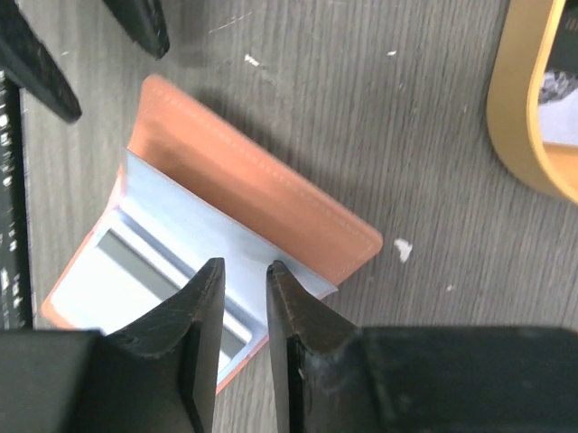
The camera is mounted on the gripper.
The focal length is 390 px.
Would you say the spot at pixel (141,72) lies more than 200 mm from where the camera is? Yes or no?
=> no
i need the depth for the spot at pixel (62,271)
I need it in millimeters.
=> The depth is 200 mm.
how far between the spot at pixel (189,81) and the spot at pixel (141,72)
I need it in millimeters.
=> About 23 mm apart.
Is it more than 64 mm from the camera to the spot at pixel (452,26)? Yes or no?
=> yes
